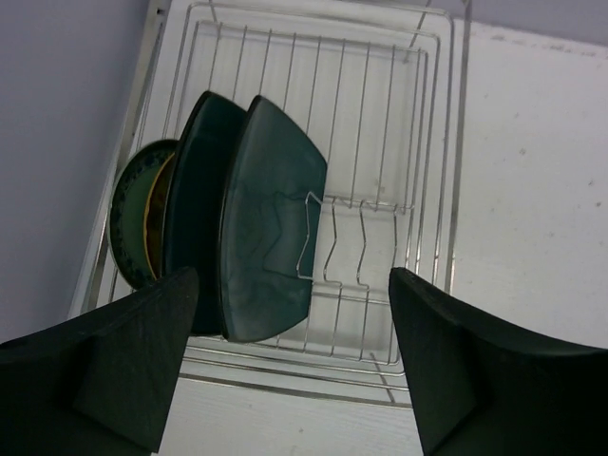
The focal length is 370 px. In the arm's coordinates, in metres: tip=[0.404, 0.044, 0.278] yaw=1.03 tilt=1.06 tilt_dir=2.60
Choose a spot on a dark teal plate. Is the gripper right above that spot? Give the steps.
Dark teal plate: at (279, 165)
Where the gripper would land: (299, 289)
Offset right in the image ≈ -0.015 m
Offset up in the image ≈ 0.095 m
Image right, in the arm's axes = (cos(yaw), sin(yaw)) = (cos(1.03), sin(1.03)) = (0.515, 0.857)
Image up, in the arm's axes = (-sin(yaw), cos(yaw)) = (-0.857, 0.515)
Move = offset right * image right + offset up * image up = -0.015 * (0.515, 0.857) + 0.095 * (-0.857, 0.515) = (-0.089, 0.036) m
New position = tip + move = (0.404, 0.044) + (-0.089, 0.036) = (0.315, 0.080) m
Length of the move = sqrt((-0.089)^2 + 0.036^2) = 0.096 m
Lined up (within 0.02 m)? 0.096 >= 0.02, so no
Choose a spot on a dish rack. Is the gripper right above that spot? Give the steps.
Dish rack: at (370, 76)
Where the gripper would land: (299, 289)
Offset right in the image ≈ 0.087 m
Offset up in the image ≈ 0.259 m
Image right, in the arm's axes = (cos(yaw), sin(yaw)) = (cos(1.03), sin(1.03)) = (0.515, 0.857)
Image up, in the arm's axes = (-sin(yaw), cos(yaw)) = (-0.857, 0.515)
Move = offset right * image right + offset up * image up = 0.087 * (0.515, 0.857) + 0.259 * (-0.857, 0.515) = (-0.177, 0.208) m
New position = tip + move = (0.404, 0.044) + (-0.177, 0.208) = (0.227, 0.252) m
Length of the move = sqrt((-0.177)^2 + 0.208^2) = 0.273 m
Lined up (within 0.02 m)? 0.273 >= 0.02, so no
